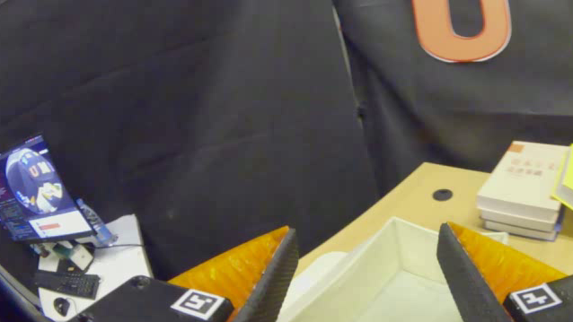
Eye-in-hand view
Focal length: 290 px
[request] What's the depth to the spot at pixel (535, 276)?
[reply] The z-distance from the camera to the spot at pixel (535, 276) is 7.0 centimeters.
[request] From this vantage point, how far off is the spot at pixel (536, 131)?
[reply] The camera is separated from the spot at pixel (536, 131) by 57.9 centimeters.
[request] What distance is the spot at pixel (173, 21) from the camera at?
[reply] The distance from the camera to the spot at pixel (173, 21) is 81.7 centimeters.
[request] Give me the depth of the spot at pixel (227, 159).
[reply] In camera coordinates, the spot at pixel (227, 159) has a depth of 100.4 centimeters.
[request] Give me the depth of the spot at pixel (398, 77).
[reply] The z-distance from the camera to the spot at pixel (398, 77) is 88.6 centimeters.
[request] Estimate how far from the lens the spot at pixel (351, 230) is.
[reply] In camera coordinates, the spot at pixel (351, 230) has a depth of 68.5 centimeters.
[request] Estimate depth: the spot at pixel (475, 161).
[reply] The camera sees the spot at pixel (475, 161) at a depth of 78.9 centimeters.
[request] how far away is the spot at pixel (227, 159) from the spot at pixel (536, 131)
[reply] The estimated distance from the spot at pixel (227, 159) to the spot at pixel (536, 131) is 96.5 centimeters.
